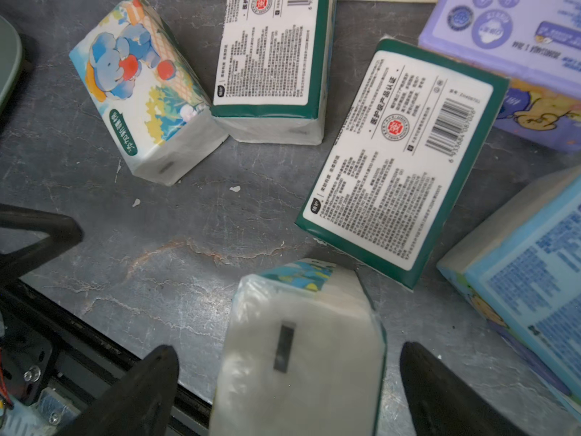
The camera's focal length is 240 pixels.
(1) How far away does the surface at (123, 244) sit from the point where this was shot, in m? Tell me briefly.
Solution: 0.268m, roughly.
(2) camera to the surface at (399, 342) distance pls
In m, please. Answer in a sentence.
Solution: It's roughly 0.206m from the lens.
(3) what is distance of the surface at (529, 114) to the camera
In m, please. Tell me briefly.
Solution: Around 0.176m.
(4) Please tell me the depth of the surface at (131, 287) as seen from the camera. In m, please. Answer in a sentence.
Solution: I'd say 0.261m.
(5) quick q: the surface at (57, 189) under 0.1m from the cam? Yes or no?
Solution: No
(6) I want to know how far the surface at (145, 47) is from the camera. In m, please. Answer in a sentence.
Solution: The depth is 0.212m.
